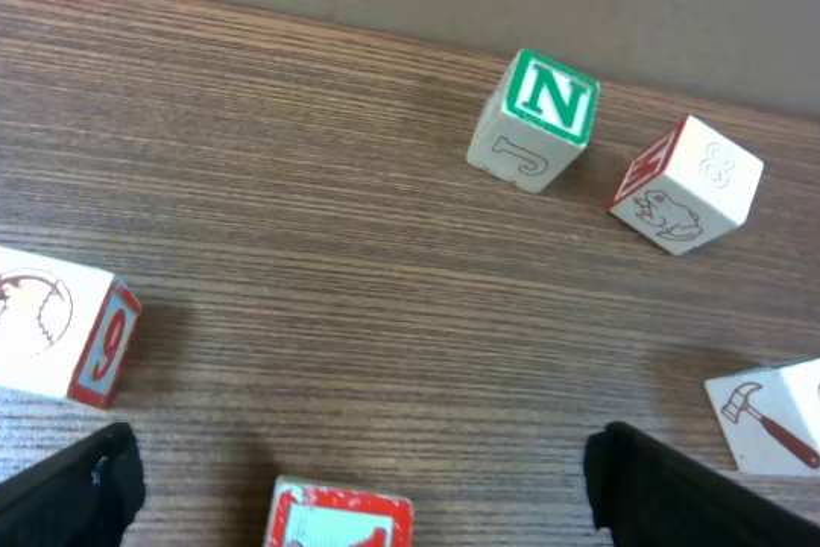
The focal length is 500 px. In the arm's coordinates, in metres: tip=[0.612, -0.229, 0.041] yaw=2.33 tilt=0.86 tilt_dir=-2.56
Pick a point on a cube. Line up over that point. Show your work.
Cube: at (31, 331)
Where the gripper would land: (335, 456)
Gap right in the picture ≈ -0.071 m
Gap up in the picture ≈ 0.024 m
Picture right, in the arm's axes = (cos(yaw), sin(yaw)) = (cos(2.33), sin(2.33)) = (-0.688, 0.725)
Picture up, in the arm's axes = (-sin(yaw), cos(yaw)) = (-0.725, -0.688)
Move = gap right × picture right + gap up × picture up = -0.071 × (-0.688, 0.725) + 0.024 × (-0.725, -0.688) = (0.031, -0.068) m
Goal = tip + move = (0.612, -0.229) + (0.031, -0.068) = (0.643, -0.297) m
Distance to move = √(0.031² + (-0.068)²) = 0.075 m
Lined up before the move (within 0.02 m)? 0.075 ≥ 0.02, so no
